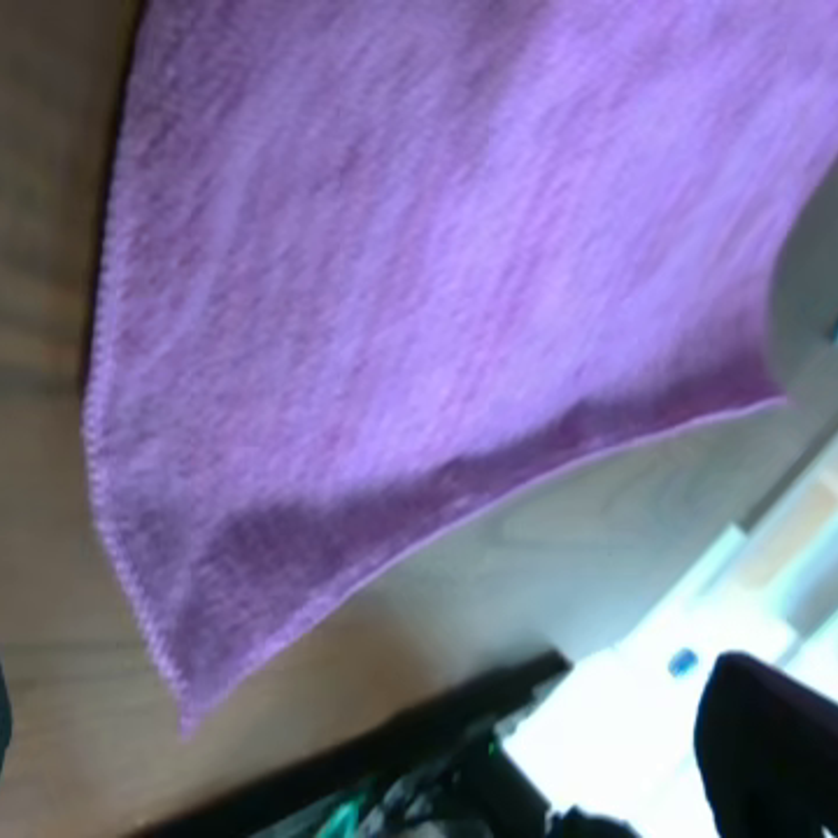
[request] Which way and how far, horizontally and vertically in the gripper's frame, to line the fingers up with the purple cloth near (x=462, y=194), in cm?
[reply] Right: 2.6 cm and up: 4.4 cm.
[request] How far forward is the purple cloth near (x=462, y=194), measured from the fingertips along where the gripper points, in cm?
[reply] 10.0 cm.
